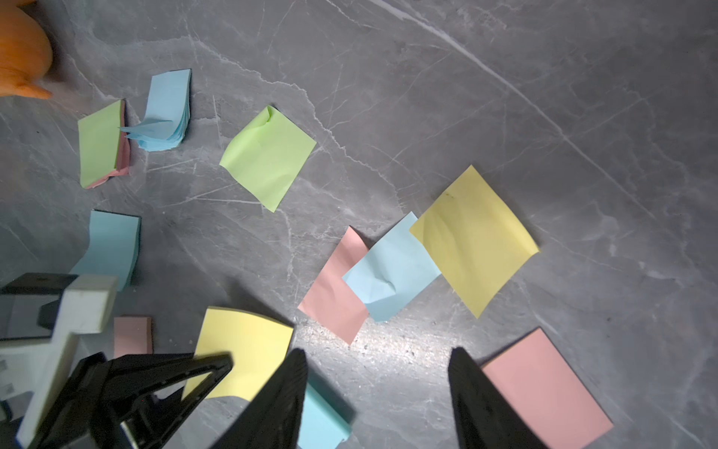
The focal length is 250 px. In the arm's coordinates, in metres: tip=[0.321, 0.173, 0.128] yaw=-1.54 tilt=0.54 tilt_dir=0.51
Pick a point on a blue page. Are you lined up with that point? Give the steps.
Blue page: at (395, 272)
Spot straight below the gripper: (408, 287)
Error right in the picture ≈ -0.011 m
Error up in the picture ≈ 0.010 m
Picture right, in the arm's axes = (cos(yaw), sin(yaw)) = (cos(-1.54), sin(-1.54)) = (0.031, -1.000)
Picture up, in the arm's axes = (-sin(yaw), cos(yaw)) = (1.000, 0.031)
Move = error right * picture right + error up * picture up = -0.011 * (0.031, -1.000) + 0.010 * (1.000, 0.031) = (0.010, 0.011) m
New position = tip + move = (0.321, 0.173) + (0.010, 0.011) = (0.331, 0.184) m
Distance to move = sqrt(0.010^2 + 0.011^2) = 0.015 m
Lined up (within 0.02 m)? 0.015 < 0.02, so yes
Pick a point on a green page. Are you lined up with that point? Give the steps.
Green page: at (265, 156)
Spot straight below the gripper: (408, 287)
Error right in the picture ≈ -0.135 m
Error up in the picture ≈ 0.105 m
Picture right, in the arm's axes = (cos(yaw), sin(yaw)) = (cos(-1.54), sin(-1.54)) = (0.031, -1.000)
Picture up, in the arm's axes = (-sin(yaw), cos(yaw)) = (1.000, 0.031)
Move = error right * picture right + error up * picture up = -0.135 * (0.031, -1.000) + 0.105 * (1.000, 0.031) = (0.101, 0.138) m
New position = tip + move = (0.321, 0.173) + (0.101, 0.138) = (0.422, 0.311) m
Distance to move = sqrt(0.101^2 + 0.138^2) = 0.171 m
Lined up (within 0.02 m)? 0.171 >= 0.02, so no
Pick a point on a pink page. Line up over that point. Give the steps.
Pink page: at (529, 373)
Spot straight below the gripper: (408, 287)
Error right in the picture ≈ 0.088 m
Error up in the picture ≈ -0.055 m
Picture right, in the arm's axes = (cos(yaw), sin(yaw)) = (cos(-1.54), sin(-1.54)) = (0.031, -1.000)
Picture up, in the arm's axes = (-sin(yaw), cos(yaw)) = (1.000, 0.031)
Move = error right * picture right + error up * picture up = 0.088 * (0.031, -1.000) + (-0.055) * (1.000, 0.031) = (-0.052, -0.090) m
New position = tip + move = (0.321, 0.173) + (-0.052, -0.090) = (0.269, 0.083) m
Distance to move = sqrt((-0.052)^2 + (-0.090)^2) = 0.104 m
Lined up to begin with (within 0.02 m)? 0.104 >= 0.02, so no
